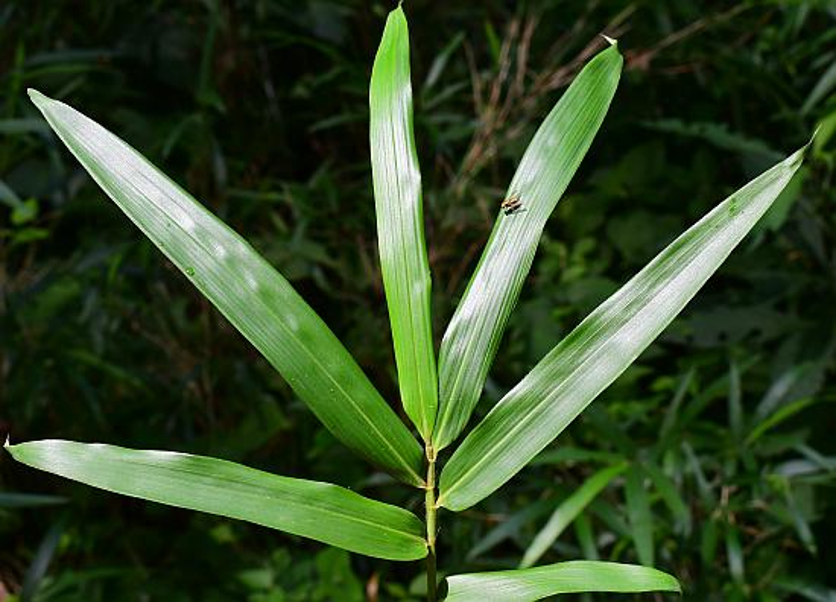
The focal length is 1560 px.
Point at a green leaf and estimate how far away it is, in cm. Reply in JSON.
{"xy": [403, 225], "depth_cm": 62.3}
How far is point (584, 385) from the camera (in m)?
0.600
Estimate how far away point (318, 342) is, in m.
0.603
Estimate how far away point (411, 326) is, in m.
0.616
